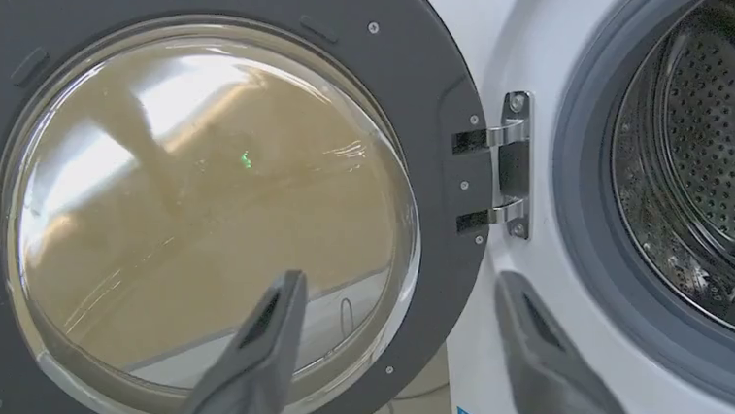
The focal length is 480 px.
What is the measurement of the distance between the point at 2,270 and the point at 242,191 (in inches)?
7.02

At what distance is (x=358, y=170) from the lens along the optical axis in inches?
15.28

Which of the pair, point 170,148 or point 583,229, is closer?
point 170,148

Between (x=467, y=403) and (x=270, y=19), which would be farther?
(x=467, y=403)

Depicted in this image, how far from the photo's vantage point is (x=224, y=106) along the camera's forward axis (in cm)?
35.5

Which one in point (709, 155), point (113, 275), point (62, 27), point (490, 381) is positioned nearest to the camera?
point (62, 27)

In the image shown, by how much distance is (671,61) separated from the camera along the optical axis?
0.691 meters

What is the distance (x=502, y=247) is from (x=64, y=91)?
406mm

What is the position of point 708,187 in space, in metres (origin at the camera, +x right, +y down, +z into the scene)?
(0.504, -0.031, 0.678)

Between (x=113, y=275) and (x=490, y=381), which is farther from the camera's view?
(x=490, y=381)

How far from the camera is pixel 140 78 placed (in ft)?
1.120

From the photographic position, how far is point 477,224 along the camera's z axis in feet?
1.485

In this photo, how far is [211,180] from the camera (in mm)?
364

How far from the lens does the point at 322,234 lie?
0.392 meters

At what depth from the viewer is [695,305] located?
416mm

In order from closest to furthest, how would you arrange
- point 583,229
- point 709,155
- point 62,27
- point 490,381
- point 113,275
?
1. point 62,27
2. point 113,275
3. point 583,229
4. point 490,381
5. point 709,155

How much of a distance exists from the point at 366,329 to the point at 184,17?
27.8 cm

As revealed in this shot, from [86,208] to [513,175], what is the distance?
1.187 ft

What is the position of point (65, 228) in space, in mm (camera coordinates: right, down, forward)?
(-218, 16, 349)

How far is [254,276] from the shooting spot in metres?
0.385

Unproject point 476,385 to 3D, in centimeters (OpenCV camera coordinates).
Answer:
(13.9, 22.9, 58.4)

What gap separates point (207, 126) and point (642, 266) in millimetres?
403

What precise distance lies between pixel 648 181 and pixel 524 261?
1.165 ft
